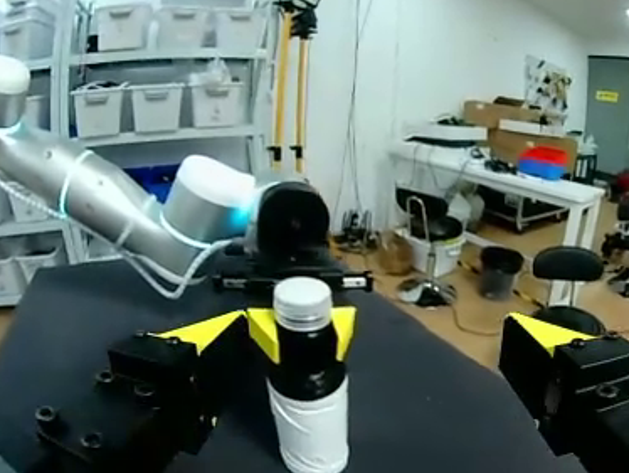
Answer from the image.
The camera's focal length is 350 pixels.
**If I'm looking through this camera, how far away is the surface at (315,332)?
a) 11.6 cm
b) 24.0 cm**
b

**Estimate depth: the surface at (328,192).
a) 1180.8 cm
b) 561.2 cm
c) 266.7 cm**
c

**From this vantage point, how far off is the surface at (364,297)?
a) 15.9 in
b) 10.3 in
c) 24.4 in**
c

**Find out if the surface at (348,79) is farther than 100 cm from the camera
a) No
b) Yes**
b

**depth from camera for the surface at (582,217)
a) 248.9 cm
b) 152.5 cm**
b

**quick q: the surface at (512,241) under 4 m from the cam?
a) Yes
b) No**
a

